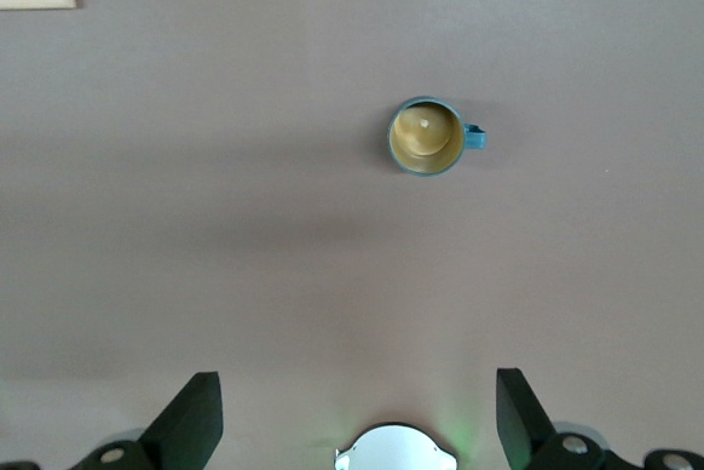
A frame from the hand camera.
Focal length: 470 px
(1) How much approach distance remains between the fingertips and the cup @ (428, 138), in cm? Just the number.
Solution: 43.3
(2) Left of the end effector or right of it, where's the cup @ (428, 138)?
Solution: right
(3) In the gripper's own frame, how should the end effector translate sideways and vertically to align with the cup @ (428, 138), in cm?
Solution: right by 6.3 / up by 9.6
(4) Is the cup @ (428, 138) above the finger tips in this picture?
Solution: yes
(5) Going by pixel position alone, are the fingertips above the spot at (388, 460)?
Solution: yes
